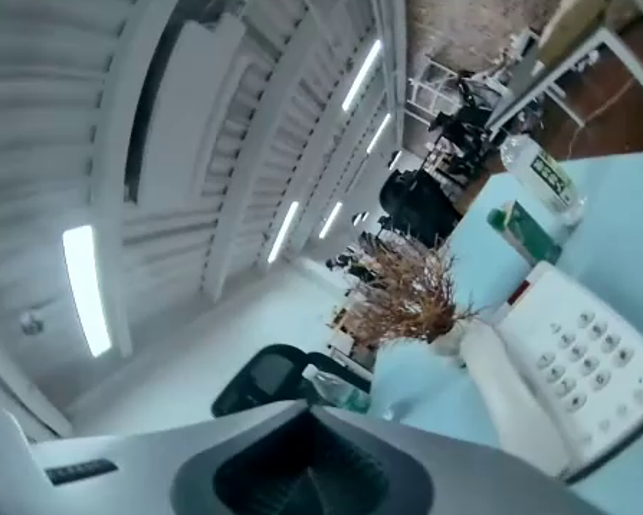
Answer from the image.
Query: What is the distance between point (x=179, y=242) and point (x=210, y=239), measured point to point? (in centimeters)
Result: 59.3 cm
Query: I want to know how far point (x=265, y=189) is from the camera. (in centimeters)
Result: 366.3 cm
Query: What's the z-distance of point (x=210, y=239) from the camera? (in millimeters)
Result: 3114 mm
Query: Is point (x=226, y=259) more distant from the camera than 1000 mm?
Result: yes
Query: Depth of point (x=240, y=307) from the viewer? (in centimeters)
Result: 355.3 cm
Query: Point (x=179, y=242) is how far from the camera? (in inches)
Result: 100.4 in
